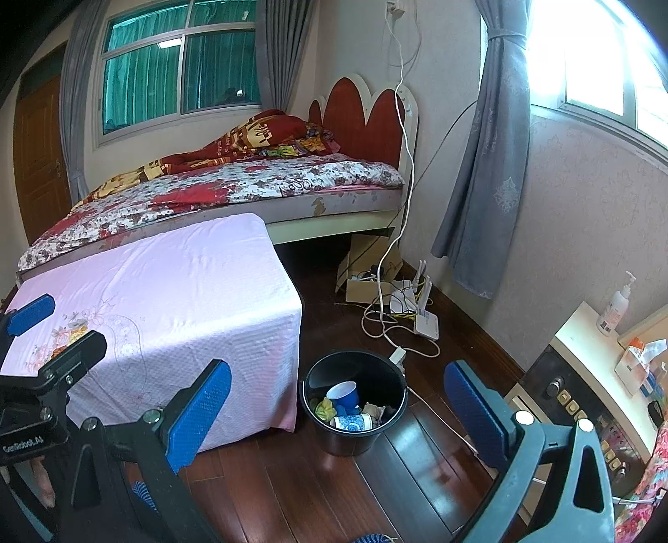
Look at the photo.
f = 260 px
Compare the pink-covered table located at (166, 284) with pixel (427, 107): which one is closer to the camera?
pink-covered table located at (166, 284)
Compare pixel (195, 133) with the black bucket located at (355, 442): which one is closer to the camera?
black bucket located at (355, 442)
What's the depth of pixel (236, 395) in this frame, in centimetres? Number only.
50.1
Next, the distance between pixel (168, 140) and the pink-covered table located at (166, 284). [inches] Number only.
76.9
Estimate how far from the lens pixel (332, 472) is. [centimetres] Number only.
57.1
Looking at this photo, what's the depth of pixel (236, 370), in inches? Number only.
18.4
